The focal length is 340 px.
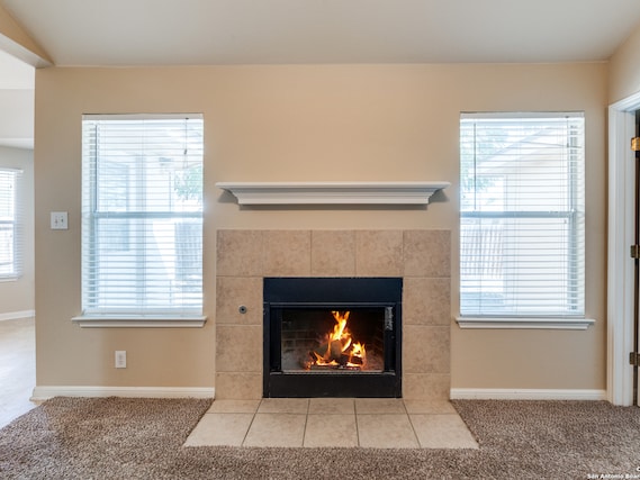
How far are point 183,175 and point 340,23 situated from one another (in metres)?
1.37

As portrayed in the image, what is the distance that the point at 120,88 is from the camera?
227cm

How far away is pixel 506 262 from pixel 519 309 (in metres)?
0.33

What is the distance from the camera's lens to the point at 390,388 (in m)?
2.23

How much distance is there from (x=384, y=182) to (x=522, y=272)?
1110 mm

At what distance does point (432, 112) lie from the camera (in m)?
2.22

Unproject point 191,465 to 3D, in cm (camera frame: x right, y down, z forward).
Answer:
(-61, 107, 161)

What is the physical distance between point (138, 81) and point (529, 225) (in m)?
2.77

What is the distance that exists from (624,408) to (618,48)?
225cm

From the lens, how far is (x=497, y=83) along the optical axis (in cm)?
221

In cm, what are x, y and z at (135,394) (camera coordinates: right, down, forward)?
(-123, 103, 228)

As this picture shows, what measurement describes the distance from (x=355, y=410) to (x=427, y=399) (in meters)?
0.50

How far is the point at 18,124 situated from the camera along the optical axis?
149 inches

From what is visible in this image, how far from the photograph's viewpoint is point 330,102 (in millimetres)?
2230

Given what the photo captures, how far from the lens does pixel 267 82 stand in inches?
88.3

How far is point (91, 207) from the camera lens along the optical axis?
2.31 meters

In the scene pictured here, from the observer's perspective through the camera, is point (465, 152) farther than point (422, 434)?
Yes

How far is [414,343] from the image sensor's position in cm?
223

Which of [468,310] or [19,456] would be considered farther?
[468,310]

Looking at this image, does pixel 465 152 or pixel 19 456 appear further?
pixel 465 152

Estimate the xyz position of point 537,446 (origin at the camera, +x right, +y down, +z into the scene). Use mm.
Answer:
(1119, 1066, 1725)
